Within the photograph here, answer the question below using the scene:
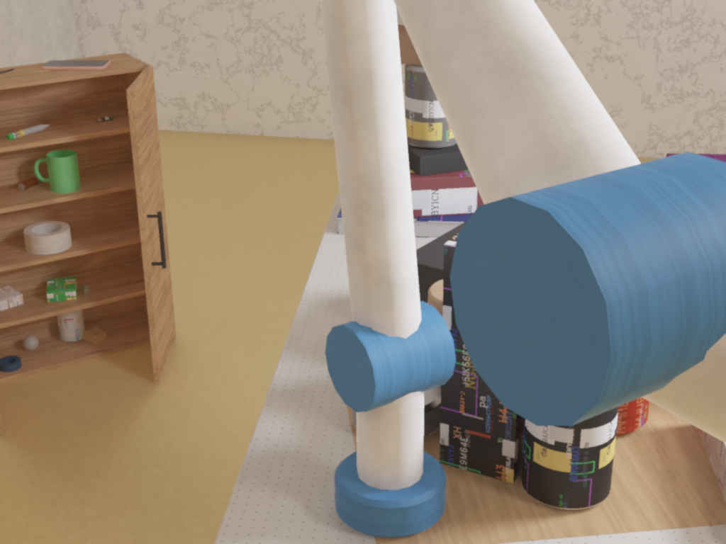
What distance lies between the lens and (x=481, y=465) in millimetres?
943

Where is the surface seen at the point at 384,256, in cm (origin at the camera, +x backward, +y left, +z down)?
(-80.1, -1.6, -1.1)

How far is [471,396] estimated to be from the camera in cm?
92.3

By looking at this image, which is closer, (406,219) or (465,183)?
(406,219)

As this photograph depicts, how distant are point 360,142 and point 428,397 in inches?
12.17

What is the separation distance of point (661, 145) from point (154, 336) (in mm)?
2517

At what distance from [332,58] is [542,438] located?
345 millimetres

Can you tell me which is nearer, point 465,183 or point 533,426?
point 533,426

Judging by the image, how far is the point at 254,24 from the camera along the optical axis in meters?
4.629

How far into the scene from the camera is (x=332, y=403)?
3.491 ft

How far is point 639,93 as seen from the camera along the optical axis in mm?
4370

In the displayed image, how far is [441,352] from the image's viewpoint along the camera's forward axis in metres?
0.835

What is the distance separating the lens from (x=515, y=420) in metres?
0.910

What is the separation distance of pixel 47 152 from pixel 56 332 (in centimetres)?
50.3

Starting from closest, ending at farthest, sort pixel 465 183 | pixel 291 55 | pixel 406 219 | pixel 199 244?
pixel 406 219, pixel 465 183, pixel 199 244, pixel 291 55

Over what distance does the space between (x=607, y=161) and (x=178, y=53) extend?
180.77 inches

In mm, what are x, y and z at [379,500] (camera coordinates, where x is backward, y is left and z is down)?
(-855, -13, 177)

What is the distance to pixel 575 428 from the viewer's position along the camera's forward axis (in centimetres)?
86.4

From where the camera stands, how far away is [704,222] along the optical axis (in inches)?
12.45

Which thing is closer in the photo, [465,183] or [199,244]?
[465,183]

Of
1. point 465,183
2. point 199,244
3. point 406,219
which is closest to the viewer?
point 406,219

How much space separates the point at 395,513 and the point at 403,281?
18.6 centimetres

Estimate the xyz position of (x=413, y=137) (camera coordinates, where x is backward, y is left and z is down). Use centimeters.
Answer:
(-147.6, -6.8, -18.0)
